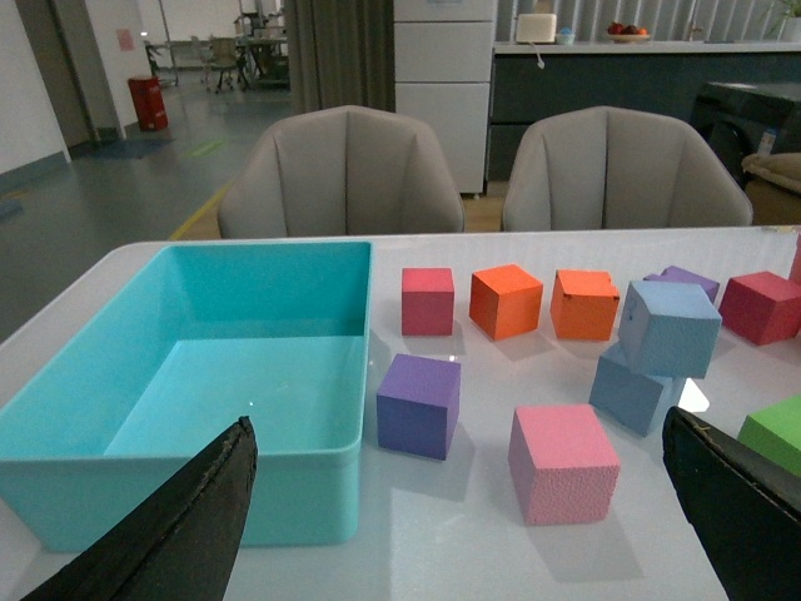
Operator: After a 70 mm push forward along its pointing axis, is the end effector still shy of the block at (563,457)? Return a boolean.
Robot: true
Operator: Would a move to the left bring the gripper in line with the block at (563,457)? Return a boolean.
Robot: false
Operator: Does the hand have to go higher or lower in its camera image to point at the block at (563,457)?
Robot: down
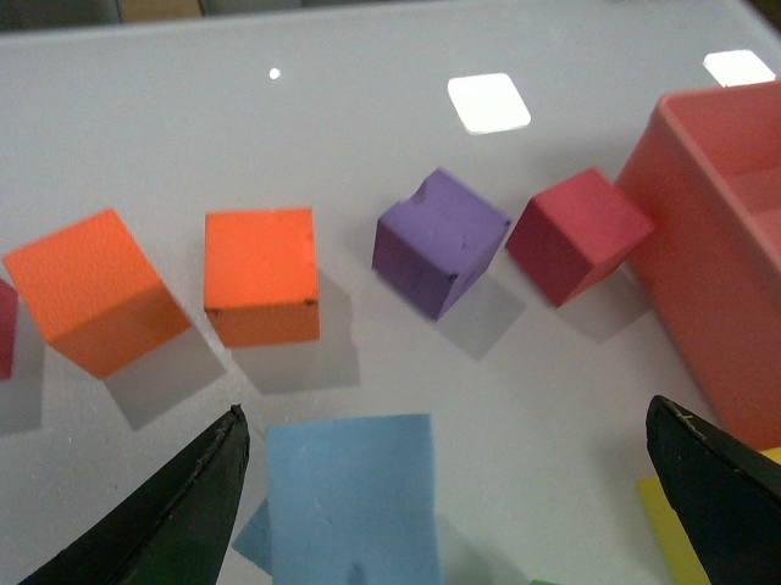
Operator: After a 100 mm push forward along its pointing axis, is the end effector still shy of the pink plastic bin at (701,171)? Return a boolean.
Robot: true
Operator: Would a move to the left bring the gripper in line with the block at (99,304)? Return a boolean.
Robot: true
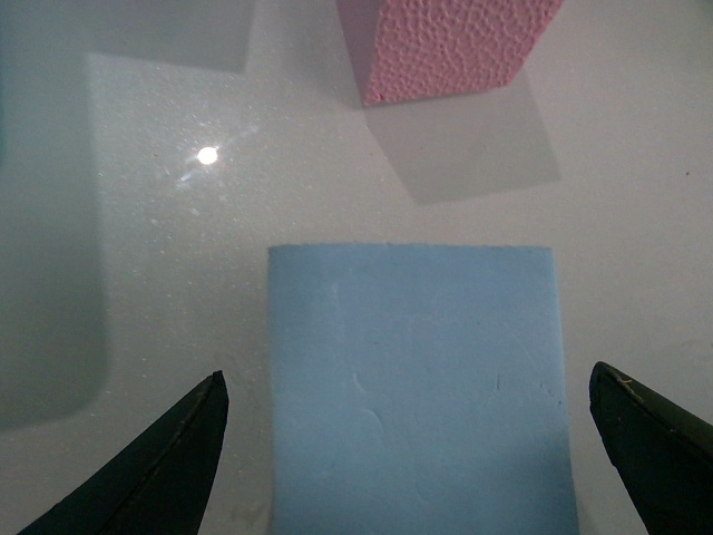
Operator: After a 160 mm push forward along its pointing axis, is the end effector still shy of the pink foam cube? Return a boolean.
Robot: false
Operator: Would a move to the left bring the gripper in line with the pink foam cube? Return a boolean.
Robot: false
